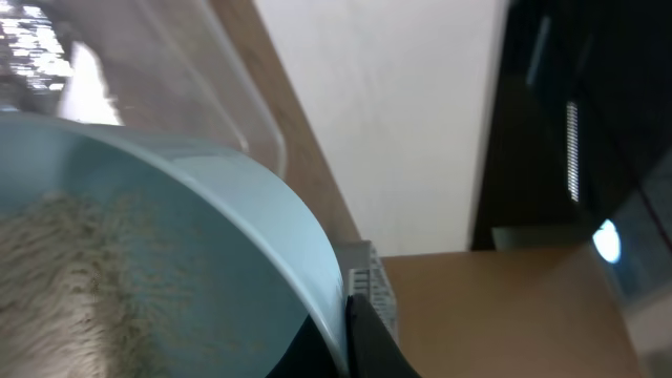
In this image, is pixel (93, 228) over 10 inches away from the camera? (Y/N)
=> N
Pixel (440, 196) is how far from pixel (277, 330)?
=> 33.9 inches
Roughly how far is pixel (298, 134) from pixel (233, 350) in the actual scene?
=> 21.5 inches
